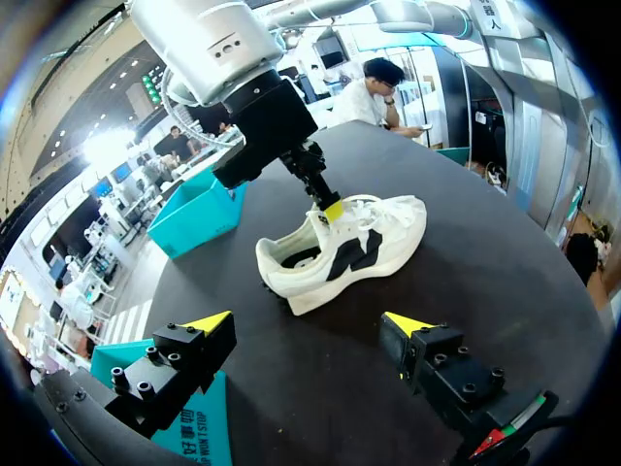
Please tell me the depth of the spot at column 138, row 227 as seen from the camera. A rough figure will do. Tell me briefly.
Depth: 427 cm.

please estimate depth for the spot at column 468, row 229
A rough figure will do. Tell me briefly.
Estimated at 29 cm.

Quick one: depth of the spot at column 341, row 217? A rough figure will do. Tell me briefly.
About 26 cm from the camera.

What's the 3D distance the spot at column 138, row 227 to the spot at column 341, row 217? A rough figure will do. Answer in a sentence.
I'd say 625 cm.

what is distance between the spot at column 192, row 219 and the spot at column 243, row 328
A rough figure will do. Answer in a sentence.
That's roughly 37 cm.

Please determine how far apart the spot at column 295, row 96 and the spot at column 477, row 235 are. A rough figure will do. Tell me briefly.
35 cm or so.

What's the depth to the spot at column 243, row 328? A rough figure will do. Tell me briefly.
Close to 32 cm.

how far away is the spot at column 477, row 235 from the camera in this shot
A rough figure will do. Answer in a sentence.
The camera is 27 cm from the spot at column 477, row 235.

